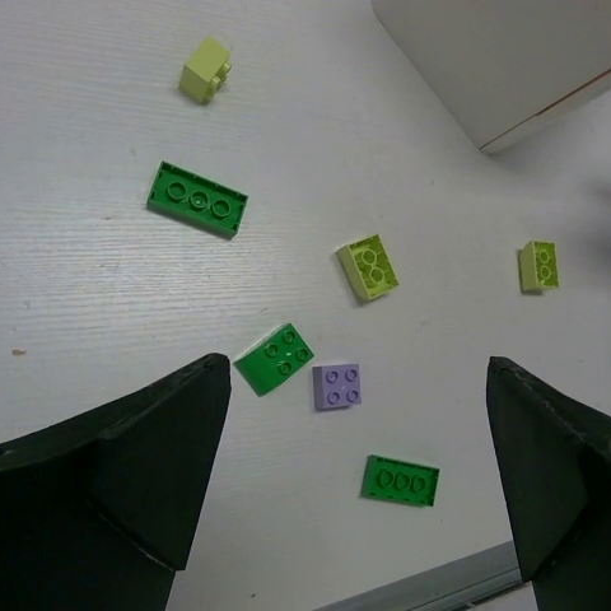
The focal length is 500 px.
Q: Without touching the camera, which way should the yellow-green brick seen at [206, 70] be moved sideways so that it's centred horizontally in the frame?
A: right
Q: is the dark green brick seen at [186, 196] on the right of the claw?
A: no
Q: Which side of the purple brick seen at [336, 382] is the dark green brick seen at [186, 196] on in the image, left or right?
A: left
